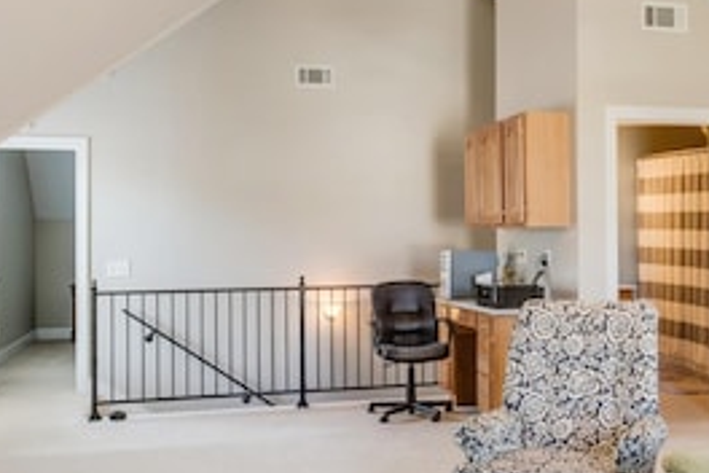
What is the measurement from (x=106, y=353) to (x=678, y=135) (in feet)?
19.1

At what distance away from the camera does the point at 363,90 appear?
8363 millimetres

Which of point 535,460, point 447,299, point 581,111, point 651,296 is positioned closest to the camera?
point 535,460

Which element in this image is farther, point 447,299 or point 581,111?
point 447,299

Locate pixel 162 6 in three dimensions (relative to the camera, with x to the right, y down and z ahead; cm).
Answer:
(-130, -161, 656)

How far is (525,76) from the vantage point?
22.5ft

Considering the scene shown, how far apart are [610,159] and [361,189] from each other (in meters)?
2.99

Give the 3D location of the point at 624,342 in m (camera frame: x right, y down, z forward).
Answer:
(1.18, 0.47, 3.86)

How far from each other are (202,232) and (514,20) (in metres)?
3.26

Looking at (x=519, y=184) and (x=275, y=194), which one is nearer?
(x=519, y=184)

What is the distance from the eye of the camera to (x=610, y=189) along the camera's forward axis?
19.2 ft

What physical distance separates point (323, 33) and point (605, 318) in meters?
5.06

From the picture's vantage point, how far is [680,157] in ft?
27.3

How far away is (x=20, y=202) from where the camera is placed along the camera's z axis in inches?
444

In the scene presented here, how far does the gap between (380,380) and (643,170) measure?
3.56m

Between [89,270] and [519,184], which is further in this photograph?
[89,270]

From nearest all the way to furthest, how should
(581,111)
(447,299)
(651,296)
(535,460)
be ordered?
(535,460) → (581,111) → (447,299) → (651,296)

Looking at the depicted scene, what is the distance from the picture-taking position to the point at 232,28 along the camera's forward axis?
8195mm

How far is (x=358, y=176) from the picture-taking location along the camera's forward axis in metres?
8.35

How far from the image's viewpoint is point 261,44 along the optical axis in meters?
8.23

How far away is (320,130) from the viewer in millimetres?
8318

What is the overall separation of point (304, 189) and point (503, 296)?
2628 millimetres

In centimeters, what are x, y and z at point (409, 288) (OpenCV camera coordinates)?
(43, 38, 669)
